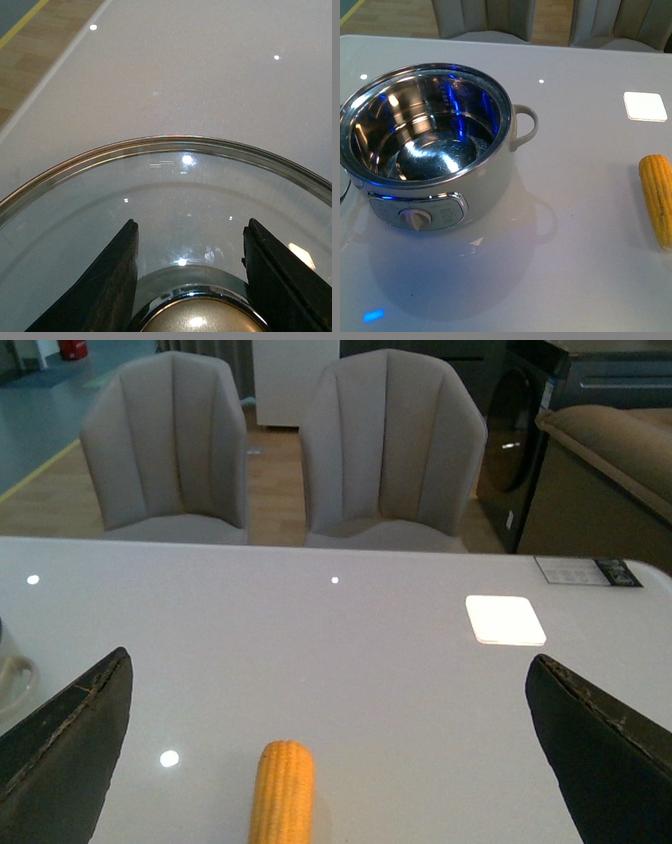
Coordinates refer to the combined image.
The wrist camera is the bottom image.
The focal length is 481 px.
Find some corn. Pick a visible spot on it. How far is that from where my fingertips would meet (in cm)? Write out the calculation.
Where the fingertips would meet: at (327, 668), depth ≈ 10.0 cm
Corn: at (283, 790), depth ≈ 37.9 cm
Forward = object depth − fingertip depth = 37.9 − 10.0 = 27.9 cm
Right of the fingertips ≈ -1.2 cm
Down from the fingertips ≈ 16.0 cm
Straight-line distance = √(forward² + right² + down²) = √(27.9² + (-1.2)² + 16.0²) = 32.2 cm
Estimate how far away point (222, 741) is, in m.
0.48
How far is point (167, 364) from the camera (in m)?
1.16
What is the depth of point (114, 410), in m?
1.18
